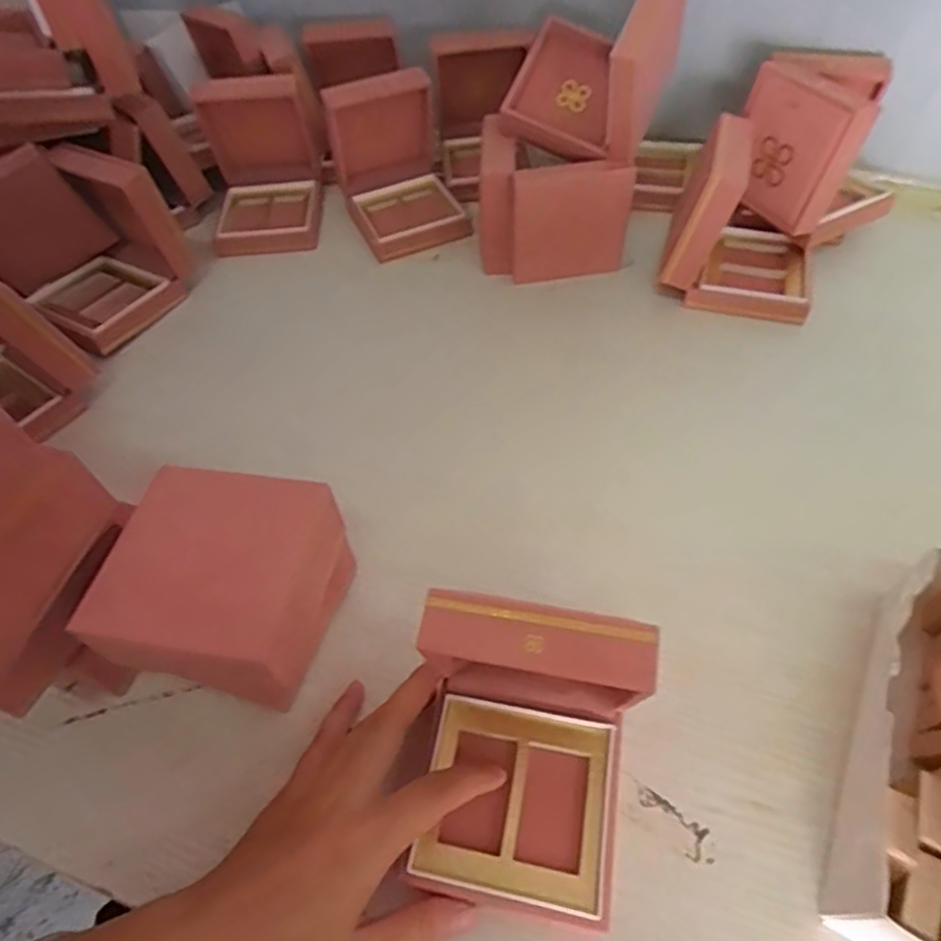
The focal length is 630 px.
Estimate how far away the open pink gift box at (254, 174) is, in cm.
56.3
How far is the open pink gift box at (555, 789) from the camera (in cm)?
25.6
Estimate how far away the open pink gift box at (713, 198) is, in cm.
47.1
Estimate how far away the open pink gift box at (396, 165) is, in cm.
54.3
